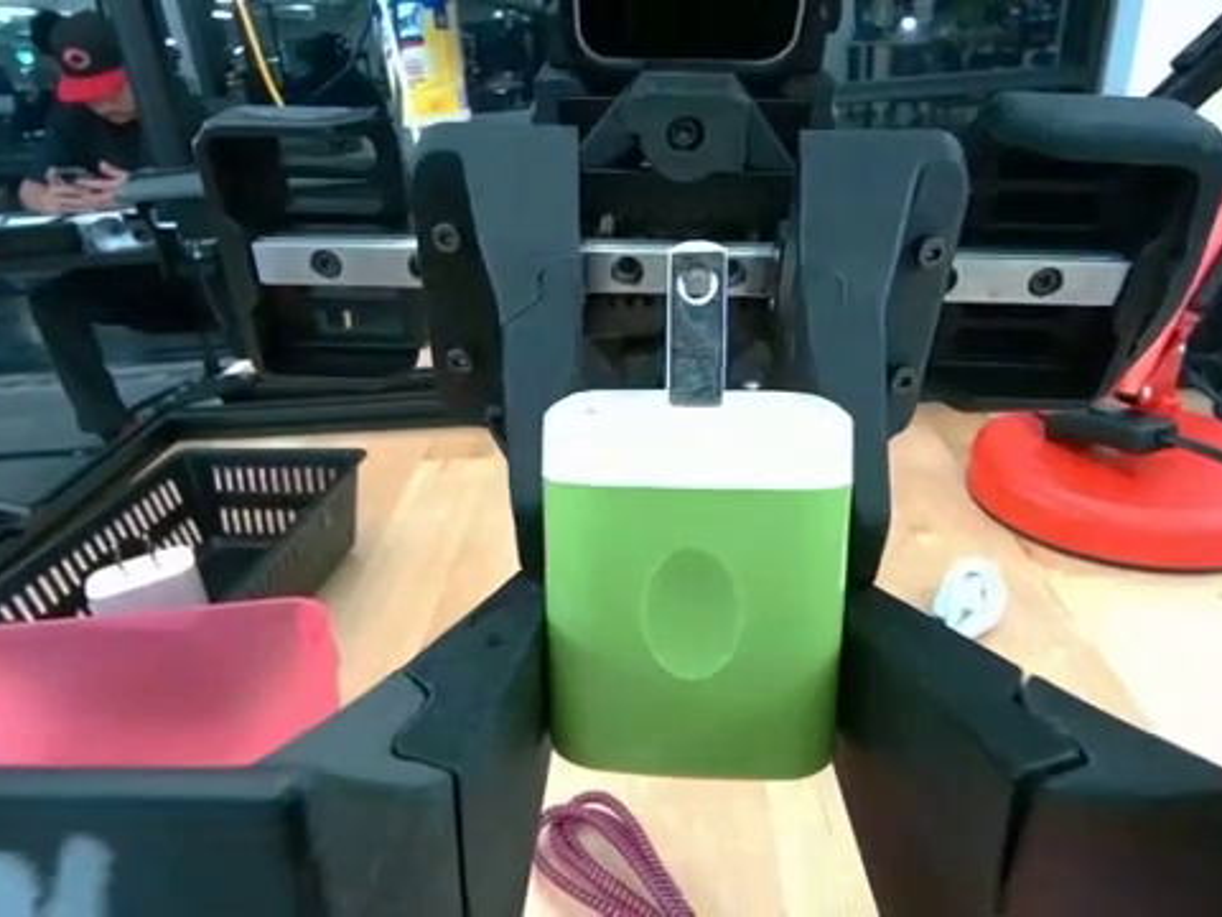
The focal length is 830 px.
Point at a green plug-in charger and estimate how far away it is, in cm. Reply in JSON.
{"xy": [696, 492], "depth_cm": 8.3}
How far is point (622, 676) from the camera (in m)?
0.087
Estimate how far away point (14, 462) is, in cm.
253.8
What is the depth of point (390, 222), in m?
0.170
